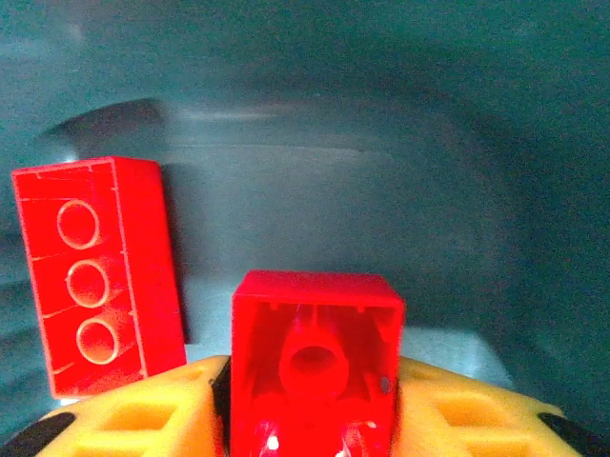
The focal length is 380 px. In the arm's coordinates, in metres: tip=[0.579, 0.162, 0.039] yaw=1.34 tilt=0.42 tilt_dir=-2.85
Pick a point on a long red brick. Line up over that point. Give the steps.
Long red brick: at (96, 277)
Spot straight below the gripper: (307, 374)
Gap right in the picture ≈ -0.060 m
Gap up in the picture ≈ 0.022 m
Picture right, in the arm's axes = (cos(yaw), sin(yaw)) = (cos(1.34), sin(1.34)) = (0.229, 0.973)
Picture up, in the arm's axes = (-sin(yaw), cos(yaw)) = (-0.973, 0.229)
Move = gap right * picture right + gap up * picture up = -0.060 * (0.229, 0.973) + 0.022 * (-0.973, 0.229) = (-0.035, -0.053) m
New position = tip + move = (0.579, 0.162) + (-0.035, -0.053) = (0.544, 0.109) m
Length of the move = sqrt((-0.035)^2 + (-0.053)^2) = 0.064 m
Lined up before moving (within 0.02 m)? 0.064 >= 0.02, so no
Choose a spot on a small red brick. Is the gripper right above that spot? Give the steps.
Small red brick: at (314, 333)
Spot straight below the gripper: (307, 374)
Gap right in the picture ≈ 0.005 m
Gap up in the picture ≈ 0.015 m
Picture right, in the arm's axes = (cos(yaw), sin(yaw)) = (cos(1.34), sin(1.34)) = (0.229, 0.973)
Picture up, in the arm's axes = (-sin(yaw), cos(yaw)) = (-0.973, 0.229)
Move = gap right * picture right + gap up * picture up = 0.005 * (0.229, 0.973) + 0.015 * (-0.973, 0.229) = (-0.013, 0.008) m
New position = tip + move = (0.579, 0.162) + (-0.013, 0.008) = (0.566, 0.170) m
Length of the move = sqrt((-0.013)^2 + 0.008^2) = 0.015 m
Lined up (within 0.02 m)? 0.015 < 0.02, so yes
